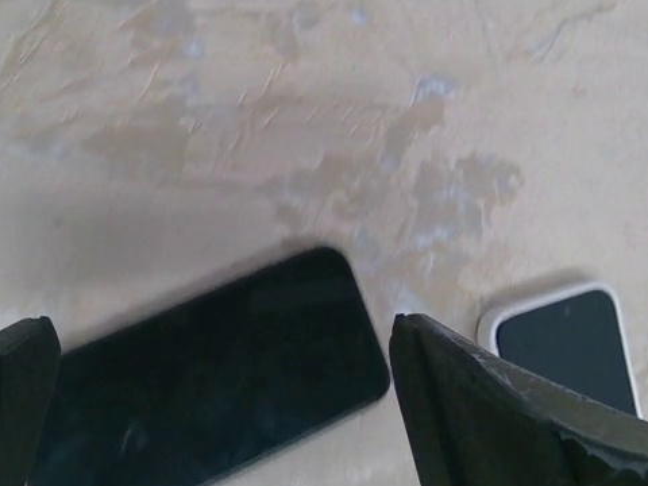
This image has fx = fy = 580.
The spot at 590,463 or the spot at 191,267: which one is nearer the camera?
Going with the spot at 590,463.
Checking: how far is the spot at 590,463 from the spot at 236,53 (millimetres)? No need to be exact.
I get 206 mm.
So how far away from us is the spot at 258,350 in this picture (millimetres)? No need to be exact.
The depth is 231 mm.
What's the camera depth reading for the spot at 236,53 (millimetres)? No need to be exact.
The camera is 235 mm from the spot at 236,53.
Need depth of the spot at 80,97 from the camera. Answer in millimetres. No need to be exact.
The depth is 211 mm.
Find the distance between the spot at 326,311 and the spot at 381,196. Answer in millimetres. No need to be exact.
Around 58 mm.
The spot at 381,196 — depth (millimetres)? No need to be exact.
The depth is 261 mm.
